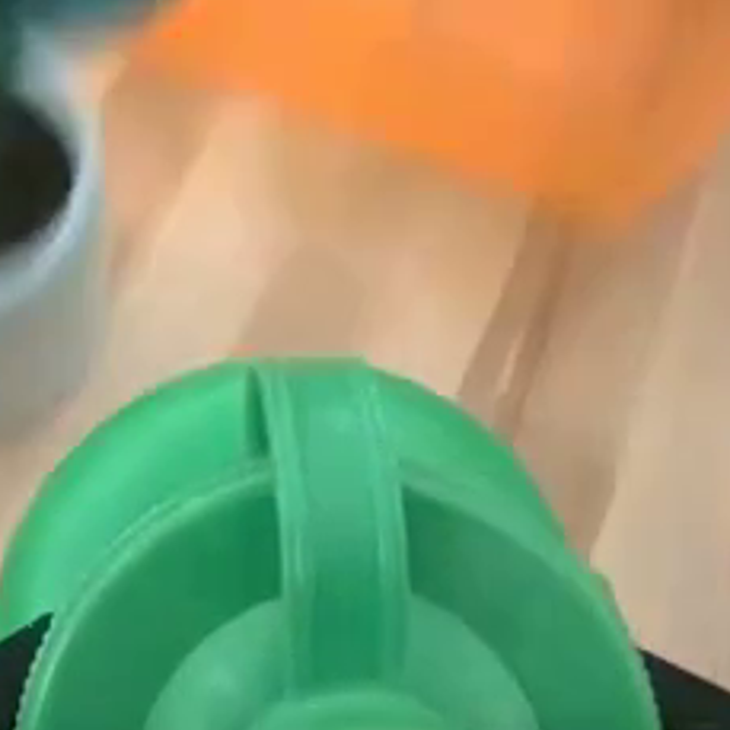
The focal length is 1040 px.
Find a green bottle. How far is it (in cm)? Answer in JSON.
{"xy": [339, 728], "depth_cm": 6.6}
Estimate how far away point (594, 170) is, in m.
0.358
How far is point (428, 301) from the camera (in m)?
0.361
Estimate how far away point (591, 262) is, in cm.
37.2
